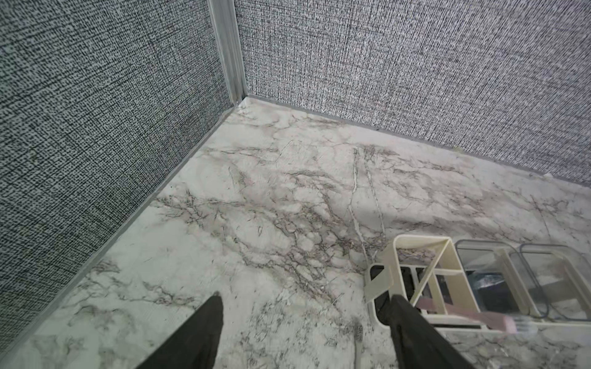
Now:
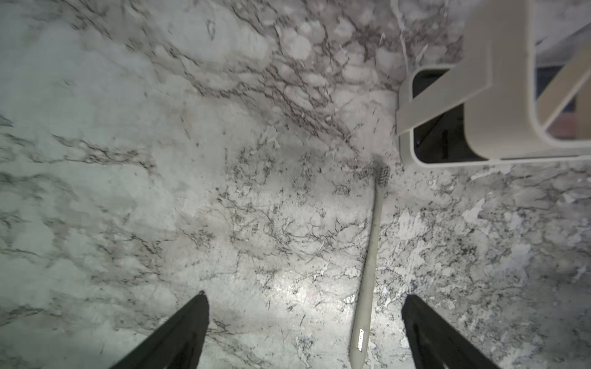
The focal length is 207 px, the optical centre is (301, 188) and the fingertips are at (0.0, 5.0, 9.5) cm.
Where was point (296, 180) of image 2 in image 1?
[299, 331]
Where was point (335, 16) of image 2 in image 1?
[327, 231]
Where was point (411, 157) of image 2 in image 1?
[375, 320]
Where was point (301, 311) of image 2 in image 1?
out of view
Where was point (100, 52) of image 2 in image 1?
[194, 235]
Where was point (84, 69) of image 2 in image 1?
[181, 243]
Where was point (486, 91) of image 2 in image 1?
[392, 286]
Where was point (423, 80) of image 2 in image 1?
[375, 270]
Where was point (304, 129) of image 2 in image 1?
[306, 293]
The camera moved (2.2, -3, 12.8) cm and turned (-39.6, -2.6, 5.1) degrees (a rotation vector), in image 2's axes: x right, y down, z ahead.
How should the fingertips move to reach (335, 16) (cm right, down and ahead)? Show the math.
Match in image 1: (327, 231)
Lens distortion: small, but non-square pixels can throw off triangulation
Depth ≈ 18.8 cm
Right of the camera ≈ 3.1 cm
Down from the camera ≈ -14.7 cm
From the fingertips = (right, down, depth) − fingertips = (3.1, -14.7, 18.8) − (0.0, 5.0, 9.5) = (3.1, -19.7, 9.3) cm
Would the fingertips close on that exact spot? no
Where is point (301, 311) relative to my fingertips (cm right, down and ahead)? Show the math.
Match in image 1: out of view, so can't triangulate
Depth ≈ 19.6 cm
Right of the camera ≈ -0.1 cm
Down from the camera ≈ 10.9 cm
From the fingertips = (right, down, depth) − fingertips = (-0.1, 10.9, 19.6) − (0.0, 5.0, 9.5) = (-0.1, 5.9, 10.1) cm
Would the fingertips close on that exact spot? no
